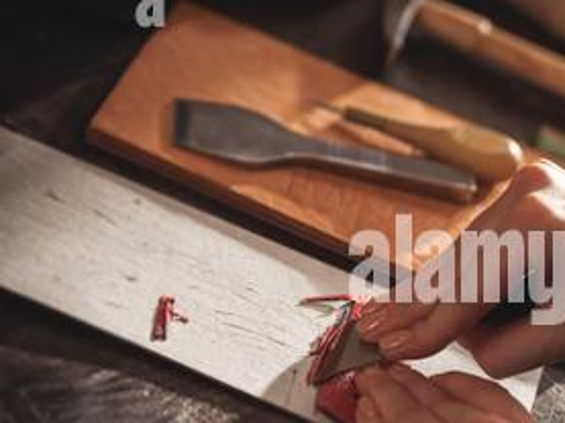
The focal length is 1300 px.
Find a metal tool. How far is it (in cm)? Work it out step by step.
Location: (306, 150)
Edge pixels: (176, 121), (474, 191)
Apparent size = √((474 - 176)² + (191 - 121)²) = 306 px
Actual size ≈ 14.7 cm
Distance from the camera = focal length · actual size / apparent size = 1300 · 14.7 / 306 = 62.5 cm
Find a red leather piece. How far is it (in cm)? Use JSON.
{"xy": [339, 399], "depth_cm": 55.6}
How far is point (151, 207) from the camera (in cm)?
59.7
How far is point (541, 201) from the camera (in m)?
0.558
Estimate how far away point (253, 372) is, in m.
0.556
